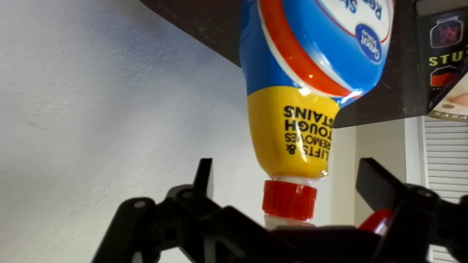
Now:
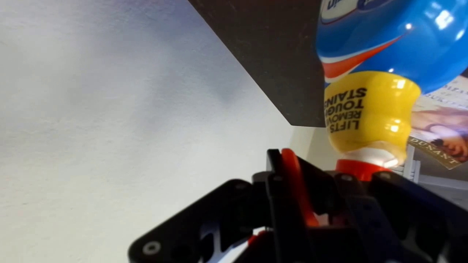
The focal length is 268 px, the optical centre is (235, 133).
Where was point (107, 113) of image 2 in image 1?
[150, 164]
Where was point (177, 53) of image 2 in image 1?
[200, 85]
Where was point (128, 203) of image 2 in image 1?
hidden
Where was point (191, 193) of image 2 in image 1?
hidden
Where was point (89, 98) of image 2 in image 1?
[131, 155]
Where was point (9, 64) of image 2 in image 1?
[56, 145]
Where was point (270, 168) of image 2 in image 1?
on the gripper
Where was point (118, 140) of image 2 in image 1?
[166, 187]
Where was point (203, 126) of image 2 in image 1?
[243, 148]
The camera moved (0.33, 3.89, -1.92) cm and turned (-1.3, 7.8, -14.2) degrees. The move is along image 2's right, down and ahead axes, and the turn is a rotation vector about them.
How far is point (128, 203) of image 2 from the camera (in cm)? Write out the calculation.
Same point in image 1: hidden, so can't triangulate
Estimated depth ≈ 62.0 cm
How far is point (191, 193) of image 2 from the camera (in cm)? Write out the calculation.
Same point in image 1: hidden, so can't triangulate
Estimated depth ≈ 77.5 cm
